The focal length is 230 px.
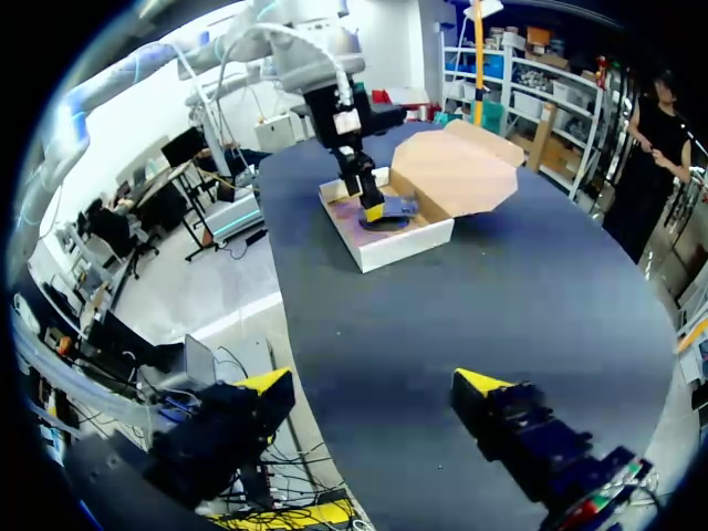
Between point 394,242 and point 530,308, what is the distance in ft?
0.658

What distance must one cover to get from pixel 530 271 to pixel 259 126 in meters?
3.012

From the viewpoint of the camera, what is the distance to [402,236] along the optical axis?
286mm

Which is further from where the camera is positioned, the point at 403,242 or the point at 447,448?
the point at 403,242

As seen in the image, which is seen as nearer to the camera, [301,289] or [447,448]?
[447,448]

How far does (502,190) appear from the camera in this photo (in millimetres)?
270

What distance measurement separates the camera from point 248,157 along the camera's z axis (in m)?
1.875

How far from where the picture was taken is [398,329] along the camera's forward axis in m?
0.254

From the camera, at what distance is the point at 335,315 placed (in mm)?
272

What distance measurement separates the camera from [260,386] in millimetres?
83

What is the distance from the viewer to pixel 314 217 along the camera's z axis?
1.310 ft

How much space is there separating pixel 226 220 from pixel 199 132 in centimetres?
81.6

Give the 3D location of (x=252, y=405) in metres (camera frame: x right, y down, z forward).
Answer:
(-0.044, 0.045, 0.070)

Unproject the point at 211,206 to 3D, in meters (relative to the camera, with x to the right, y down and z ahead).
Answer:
(-1.290, -0.630, 1.493)

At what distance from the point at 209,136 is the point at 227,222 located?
2.416ft

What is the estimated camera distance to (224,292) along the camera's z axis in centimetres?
130.4

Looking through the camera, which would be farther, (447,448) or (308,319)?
(308,319)

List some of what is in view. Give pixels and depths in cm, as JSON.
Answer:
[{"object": "box", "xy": [382, 247], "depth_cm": 28.4}]
